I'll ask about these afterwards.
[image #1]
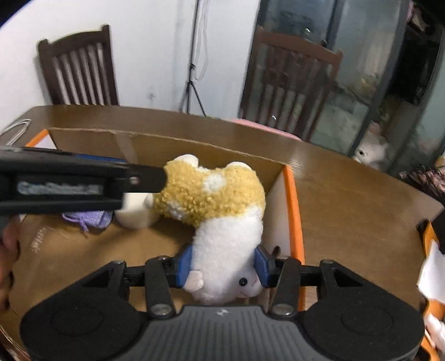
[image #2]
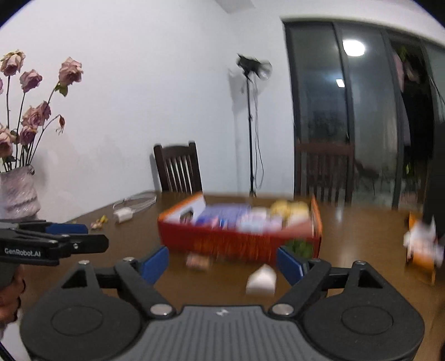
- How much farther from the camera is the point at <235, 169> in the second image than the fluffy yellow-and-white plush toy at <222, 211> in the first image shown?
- 1986 mm
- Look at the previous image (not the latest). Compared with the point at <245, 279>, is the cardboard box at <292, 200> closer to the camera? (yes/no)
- no
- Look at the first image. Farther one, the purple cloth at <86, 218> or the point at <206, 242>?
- the purple cloth at <86, 218>
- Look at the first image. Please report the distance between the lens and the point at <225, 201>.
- 134 mm
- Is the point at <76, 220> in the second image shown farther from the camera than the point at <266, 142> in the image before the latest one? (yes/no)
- yes
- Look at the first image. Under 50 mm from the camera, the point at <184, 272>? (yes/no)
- no
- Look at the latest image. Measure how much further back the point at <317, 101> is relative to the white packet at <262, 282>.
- 1452 mm
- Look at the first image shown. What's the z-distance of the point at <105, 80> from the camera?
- 710 mm
